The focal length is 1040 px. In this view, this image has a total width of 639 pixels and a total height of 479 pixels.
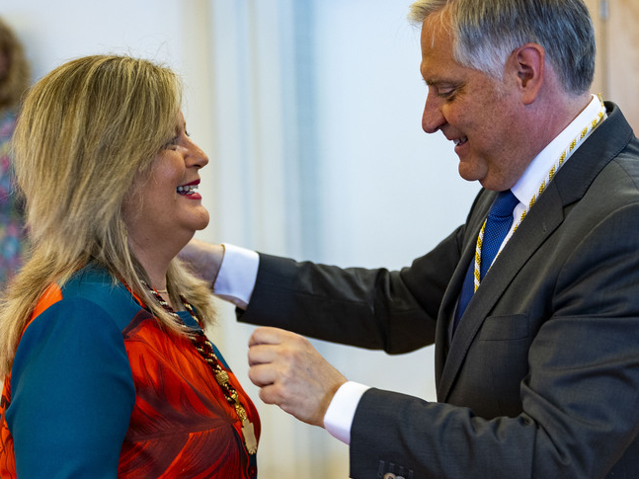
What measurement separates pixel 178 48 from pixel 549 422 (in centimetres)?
276

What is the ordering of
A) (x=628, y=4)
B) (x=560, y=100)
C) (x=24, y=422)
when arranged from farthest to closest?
1. (x=628, y=4)
2. (x=560, y=100)
3. (x=24, y=422)

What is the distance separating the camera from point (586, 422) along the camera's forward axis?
1423 mm

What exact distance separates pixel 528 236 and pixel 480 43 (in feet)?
1.04

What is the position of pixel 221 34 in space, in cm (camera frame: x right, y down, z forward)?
(-35, -73, 370)

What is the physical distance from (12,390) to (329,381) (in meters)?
0.46

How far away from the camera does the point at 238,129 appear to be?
3.71 metres

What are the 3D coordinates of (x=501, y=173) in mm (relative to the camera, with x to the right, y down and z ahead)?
(303, -111, 1739)

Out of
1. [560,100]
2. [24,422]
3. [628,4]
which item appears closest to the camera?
[24,422]

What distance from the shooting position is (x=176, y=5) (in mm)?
3916

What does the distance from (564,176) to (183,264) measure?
81 centimetres

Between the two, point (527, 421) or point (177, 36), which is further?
point (177, 36)

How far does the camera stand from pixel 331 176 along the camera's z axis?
3847 mm

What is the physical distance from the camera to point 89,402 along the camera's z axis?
1401 millimetres

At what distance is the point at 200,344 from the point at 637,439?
696 millimetres

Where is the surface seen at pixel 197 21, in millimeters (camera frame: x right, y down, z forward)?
(-452, -806, 3835)

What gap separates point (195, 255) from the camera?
2.13 meters

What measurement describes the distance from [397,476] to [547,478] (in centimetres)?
22

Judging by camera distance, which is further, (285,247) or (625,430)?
(285,247)

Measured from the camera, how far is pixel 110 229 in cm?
156

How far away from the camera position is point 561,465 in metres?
1.42

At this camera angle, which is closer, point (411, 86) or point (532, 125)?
point (532, 125)

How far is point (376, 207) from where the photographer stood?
3.82m
